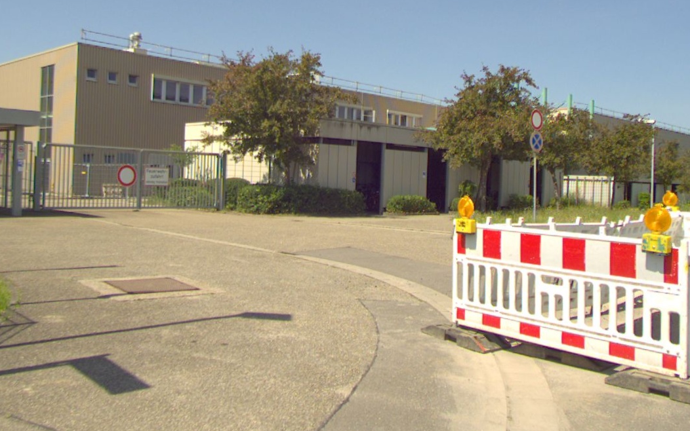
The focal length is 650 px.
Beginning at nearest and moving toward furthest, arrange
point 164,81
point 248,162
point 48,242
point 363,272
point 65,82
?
point 363,272 < point 48,242 < point 248,162 < point 65,82 < point 164,81

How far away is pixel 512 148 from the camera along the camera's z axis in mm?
27287

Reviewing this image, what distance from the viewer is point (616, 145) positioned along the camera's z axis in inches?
1330

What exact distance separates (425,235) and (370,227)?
8.03 feet

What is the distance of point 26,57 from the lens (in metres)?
42.9

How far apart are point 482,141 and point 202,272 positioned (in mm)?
16167

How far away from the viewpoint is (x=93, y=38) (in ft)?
127

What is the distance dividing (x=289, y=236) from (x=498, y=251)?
894cm

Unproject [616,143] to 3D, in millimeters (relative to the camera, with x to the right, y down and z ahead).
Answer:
(13666, -3538, 33447)

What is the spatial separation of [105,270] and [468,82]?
19377 mm

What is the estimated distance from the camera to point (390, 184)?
28.1 meters

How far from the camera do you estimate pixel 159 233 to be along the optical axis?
14126mm

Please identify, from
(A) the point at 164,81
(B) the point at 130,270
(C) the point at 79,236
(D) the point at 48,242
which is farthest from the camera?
(A) the point at 164,81

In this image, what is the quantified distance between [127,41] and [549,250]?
129 ft

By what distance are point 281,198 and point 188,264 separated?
13.8 meters

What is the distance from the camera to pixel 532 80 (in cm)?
2435

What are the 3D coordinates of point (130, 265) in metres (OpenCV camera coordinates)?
(-3.03, 0.68, 9.10)

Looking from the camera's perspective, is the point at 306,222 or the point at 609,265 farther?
the point at 306,222

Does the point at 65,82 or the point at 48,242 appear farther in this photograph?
the point at 65,82

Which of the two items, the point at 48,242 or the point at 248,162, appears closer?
the point at 48,242

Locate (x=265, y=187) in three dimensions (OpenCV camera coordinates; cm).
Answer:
(-285, -97, 2319)

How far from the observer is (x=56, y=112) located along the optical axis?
39.5m

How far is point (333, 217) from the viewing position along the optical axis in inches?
844
